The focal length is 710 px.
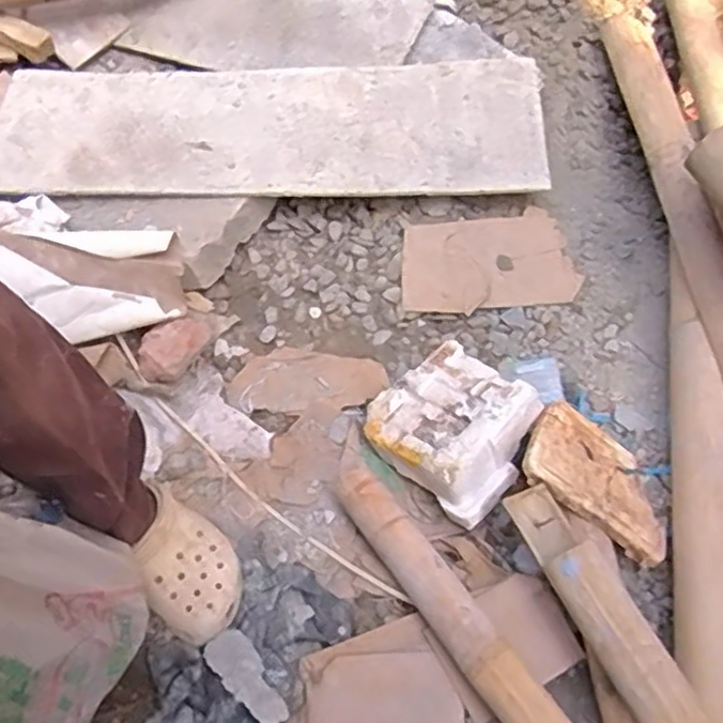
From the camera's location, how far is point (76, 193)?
100.4 centimetres

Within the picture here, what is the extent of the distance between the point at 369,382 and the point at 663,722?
0.502 metres

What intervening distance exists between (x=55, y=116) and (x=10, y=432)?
26.86 inches

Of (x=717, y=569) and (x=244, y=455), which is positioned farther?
(x=244, y=455)

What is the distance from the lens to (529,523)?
75.3 centimetres

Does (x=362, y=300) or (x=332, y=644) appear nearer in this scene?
(x=332, y=644)

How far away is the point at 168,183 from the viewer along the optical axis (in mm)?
1012

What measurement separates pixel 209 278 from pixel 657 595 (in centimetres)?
69.6

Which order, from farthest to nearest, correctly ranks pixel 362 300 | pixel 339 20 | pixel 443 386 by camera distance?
pixel 339 20 > pixel 362 300 > pixel 443 386

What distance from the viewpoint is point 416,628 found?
0.775 metres

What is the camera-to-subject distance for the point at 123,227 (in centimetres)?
101.4

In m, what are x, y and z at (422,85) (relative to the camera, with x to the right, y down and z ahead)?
(0.094, -0.423, 1.086)

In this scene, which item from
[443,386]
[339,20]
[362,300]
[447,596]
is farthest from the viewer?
[339,20]

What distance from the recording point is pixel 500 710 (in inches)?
26.54

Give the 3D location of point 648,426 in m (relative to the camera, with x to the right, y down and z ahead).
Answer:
(0.357, 0.080, 0.884)

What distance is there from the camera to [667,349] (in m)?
0.919

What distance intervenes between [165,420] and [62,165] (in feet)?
1.320

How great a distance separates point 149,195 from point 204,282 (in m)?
0.146

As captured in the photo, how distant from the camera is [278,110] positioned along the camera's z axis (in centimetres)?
107.5

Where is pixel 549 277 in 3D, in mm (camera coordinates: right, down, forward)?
(261, -117, 988)

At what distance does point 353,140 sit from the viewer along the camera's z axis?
1042mm

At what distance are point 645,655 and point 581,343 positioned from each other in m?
0.418

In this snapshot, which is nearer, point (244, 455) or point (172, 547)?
point (172, 547)
